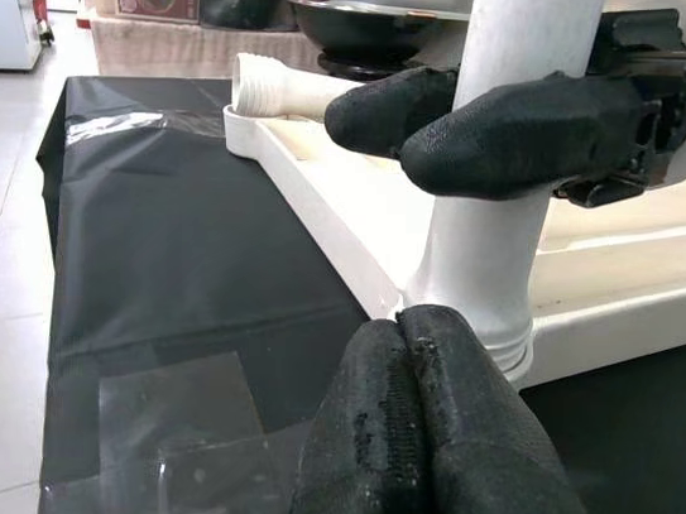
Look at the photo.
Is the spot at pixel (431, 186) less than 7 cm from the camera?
no
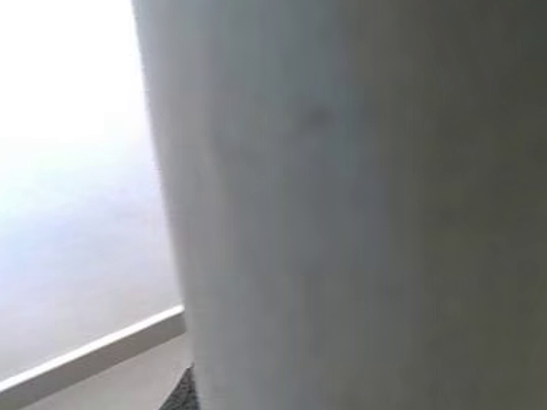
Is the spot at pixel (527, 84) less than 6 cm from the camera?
yes
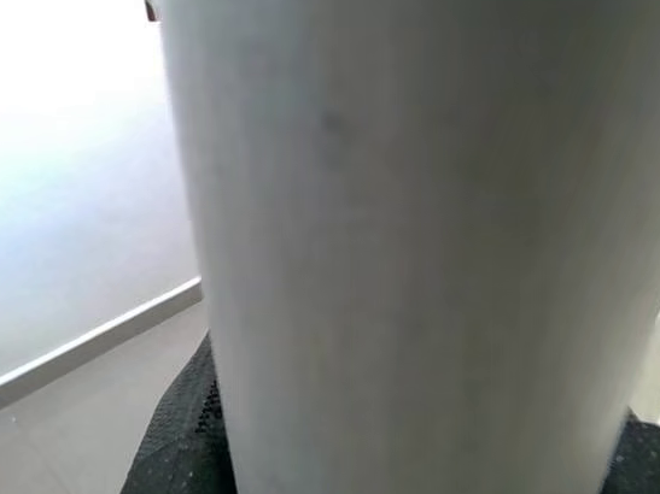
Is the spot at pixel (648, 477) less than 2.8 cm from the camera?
no
